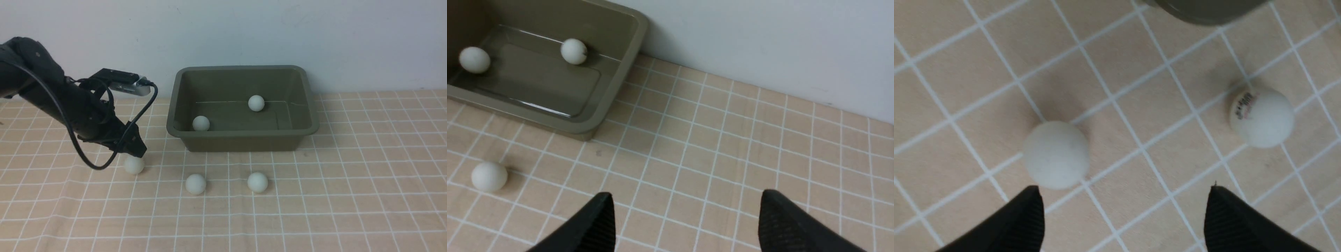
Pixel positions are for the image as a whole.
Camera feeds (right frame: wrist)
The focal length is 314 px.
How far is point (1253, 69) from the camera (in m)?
0.235
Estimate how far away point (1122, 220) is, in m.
0.219
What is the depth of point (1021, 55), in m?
0.203
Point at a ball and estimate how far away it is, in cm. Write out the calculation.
Pixel: (1055, 155)
Endpoints: (1056, 121), (1056, 189)
Span in pixels = 189 - 121 = 68 px
True span: about 3.9 cm
Depth = focal length * true span / span in pixels = 314 * 3.9 / 68 = 18.0 cm
